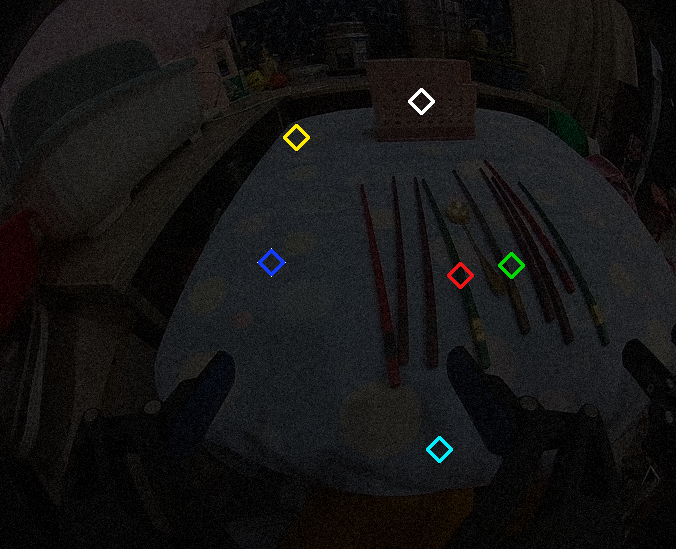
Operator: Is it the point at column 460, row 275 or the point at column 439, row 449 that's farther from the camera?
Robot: the point at column 460, row 275
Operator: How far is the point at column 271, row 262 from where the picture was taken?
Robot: 251 mm
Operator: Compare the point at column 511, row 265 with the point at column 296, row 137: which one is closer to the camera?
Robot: the point at column 511, row 265
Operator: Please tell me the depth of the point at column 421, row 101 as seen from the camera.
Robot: 335 mm
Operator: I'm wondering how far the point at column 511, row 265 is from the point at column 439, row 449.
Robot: 169 mm
